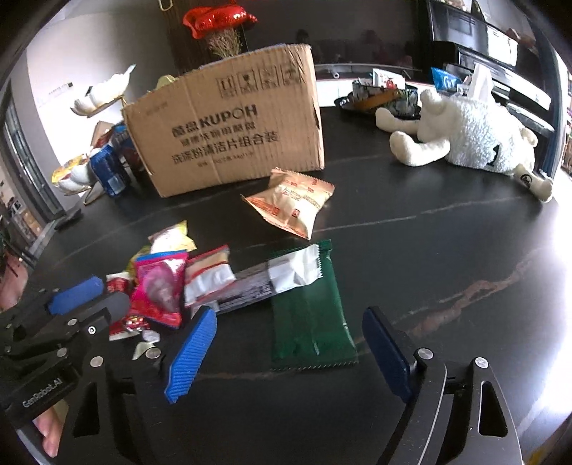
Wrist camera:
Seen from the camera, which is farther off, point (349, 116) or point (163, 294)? Point (349, 116).
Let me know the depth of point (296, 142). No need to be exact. 9 inches.
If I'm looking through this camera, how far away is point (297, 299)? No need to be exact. 6 inches.
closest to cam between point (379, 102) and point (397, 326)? Point (397, 326).
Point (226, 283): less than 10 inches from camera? Yes.
